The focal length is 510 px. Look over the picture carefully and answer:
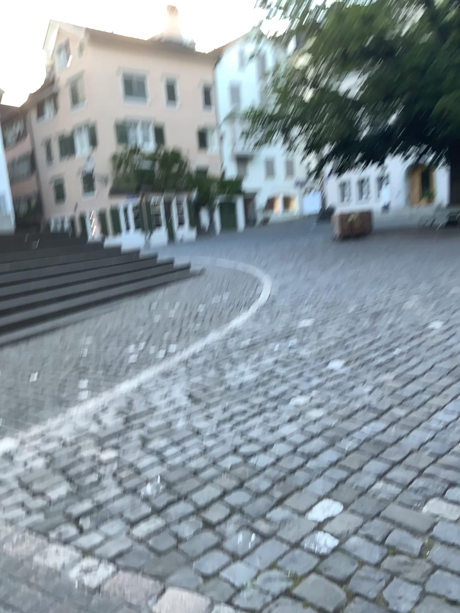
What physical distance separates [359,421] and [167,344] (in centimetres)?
227

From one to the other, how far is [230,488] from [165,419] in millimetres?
1043

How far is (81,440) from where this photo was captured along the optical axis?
3260 mm

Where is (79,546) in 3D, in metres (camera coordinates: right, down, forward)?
(-0.63, 1.04, 2.15)

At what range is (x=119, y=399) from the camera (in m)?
3.83

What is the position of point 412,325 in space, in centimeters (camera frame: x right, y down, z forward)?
(174, 25, 482)

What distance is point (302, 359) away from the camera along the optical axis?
14.3ft

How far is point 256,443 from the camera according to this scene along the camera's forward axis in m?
2.98

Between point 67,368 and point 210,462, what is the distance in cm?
221

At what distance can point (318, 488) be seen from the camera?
2455mm

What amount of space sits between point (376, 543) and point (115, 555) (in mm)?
1048

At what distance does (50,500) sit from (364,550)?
1545 millimetres

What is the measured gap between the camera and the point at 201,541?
216cm

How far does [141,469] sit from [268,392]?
1225mm

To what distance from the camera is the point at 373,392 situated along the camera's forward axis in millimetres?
3533

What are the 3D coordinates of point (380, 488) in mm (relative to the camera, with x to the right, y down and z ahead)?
(716, 889, 2395)

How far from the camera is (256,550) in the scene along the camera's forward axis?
205cm

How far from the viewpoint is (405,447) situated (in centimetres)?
273
